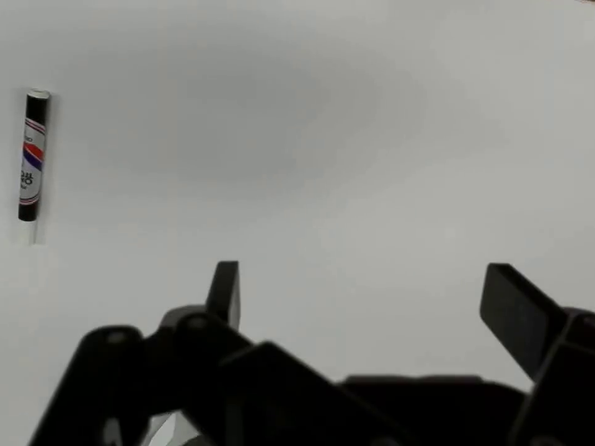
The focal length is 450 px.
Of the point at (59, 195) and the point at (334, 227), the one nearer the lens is the point at (59, 195).
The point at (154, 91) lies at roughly 39 cm from the camera.
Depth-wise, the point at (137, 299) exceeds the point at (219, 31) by 10 cm.
